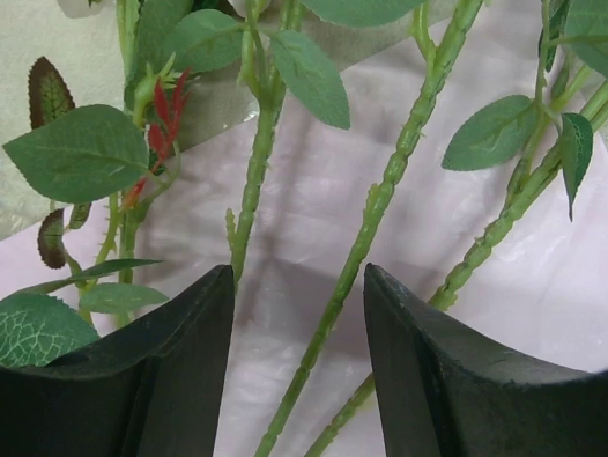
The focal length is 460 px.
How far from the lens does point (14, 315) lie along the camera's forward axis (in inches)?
4.36

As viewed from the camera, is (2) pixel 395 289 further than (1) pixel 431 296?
No

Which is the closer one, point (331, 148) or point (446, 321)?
point (446, 321)

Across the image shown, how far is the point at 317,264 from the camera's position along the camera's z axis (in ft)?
0.554

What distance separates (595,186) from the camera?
146 millimetres

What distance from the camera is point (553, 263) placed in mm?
152

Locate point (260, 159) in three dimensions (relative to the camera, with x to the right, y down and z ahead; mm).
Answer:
(-14, -22, 147)

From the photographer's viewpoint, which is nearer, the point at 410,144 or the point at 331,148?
the point at 410,144

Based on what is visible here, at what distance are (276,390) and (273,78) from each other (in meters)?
0.116

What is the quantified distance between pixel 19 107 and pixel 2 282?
77 mm

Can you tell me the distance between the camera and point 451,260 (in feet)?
0.521

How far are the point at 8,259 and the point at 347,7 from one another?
0.178 metres

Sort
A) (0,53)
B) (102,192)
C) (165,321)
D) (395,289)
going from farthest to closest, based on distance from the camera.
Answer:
(0,53) → (102,192) → (395,289) → (165,321)

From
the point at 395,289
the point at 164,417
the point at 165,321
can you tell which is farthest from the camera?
the point at 395,289

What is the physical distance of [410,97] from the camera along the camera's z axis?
15.5 cm

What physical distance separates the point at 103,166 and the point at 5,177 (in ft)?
0.302

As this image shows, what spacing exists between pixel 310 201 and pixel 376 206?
0.033 m

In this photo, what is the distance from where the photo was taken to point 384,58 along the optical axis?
0.509 feet

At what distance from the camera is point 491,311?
6.21 inches

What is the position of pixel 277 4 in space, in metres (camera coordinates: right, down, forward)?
(-0.009, -0.076, 0.151)

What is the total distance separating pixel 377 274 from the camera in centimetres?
13.2

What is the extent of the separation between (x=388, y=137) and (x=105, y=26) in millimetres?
120

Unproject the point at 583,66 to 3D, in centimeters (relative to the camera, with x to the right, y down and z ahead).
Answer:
(8.4, -4.9, 13.5)
